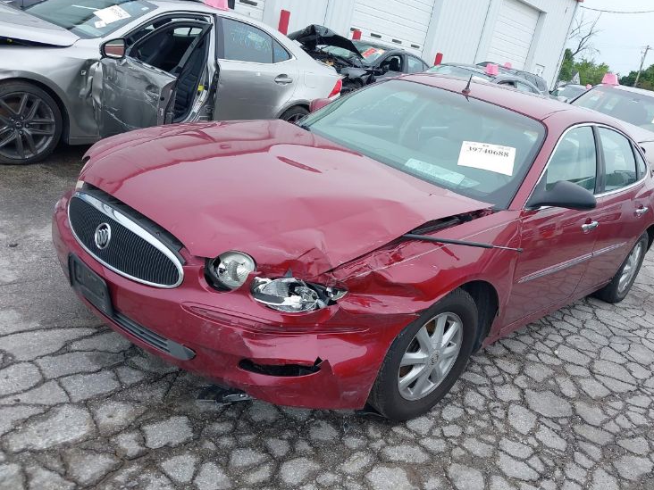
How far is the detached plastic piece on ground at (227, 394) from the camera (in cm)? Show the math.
Edge pixels: (199, 392), (251, 399)
Actual size ≈ 21.9 cm
Apparent size = √((251 - 199)² + (399 - 392)²) = 52 px
Focal length ≈ 630 px
Depth = focal length × actual size / apparent size = 630 × 21.9 / 52 = 265.3 cm
